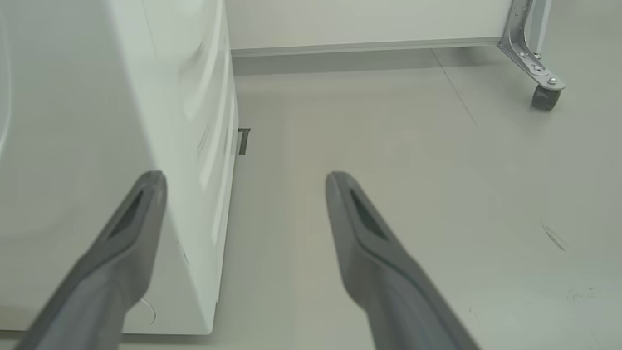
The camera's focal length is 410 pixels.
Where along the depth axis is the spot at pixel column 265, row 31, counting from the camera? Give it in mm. I'd estimate 743 mm.
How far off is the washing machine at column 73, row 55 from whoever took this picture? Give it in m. Roughly 0.189 m.
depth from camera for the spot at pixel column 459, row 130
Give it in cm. 69.5 cm, roughly.
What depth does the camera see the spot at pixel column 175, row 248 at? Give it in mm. The depth is 293 mm.
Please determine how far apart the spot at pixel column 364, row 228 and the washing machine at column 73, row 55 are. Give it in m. Just about 0.176 m.
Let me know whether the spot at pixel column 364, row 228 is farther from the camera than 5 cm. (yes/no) yes
